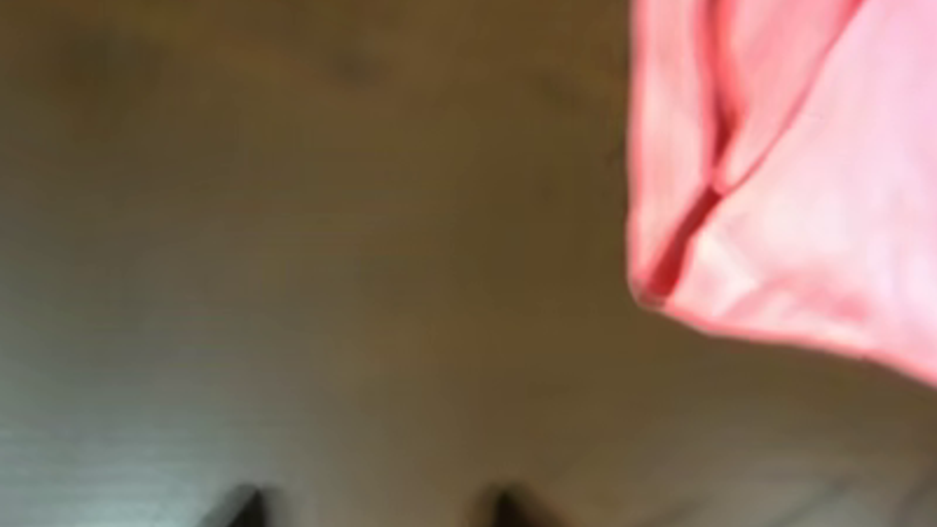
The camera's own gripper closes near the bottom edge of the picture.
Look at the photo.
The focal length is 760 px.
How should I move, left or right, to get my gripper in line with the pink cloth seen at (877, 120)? That's right.
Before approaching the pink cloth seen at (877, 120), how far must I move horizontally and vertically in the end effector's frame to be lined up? Move 24.5 cm right and 3.3 cm down.
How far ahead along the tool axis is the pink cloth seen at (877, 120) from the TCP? About 29.2 cm.
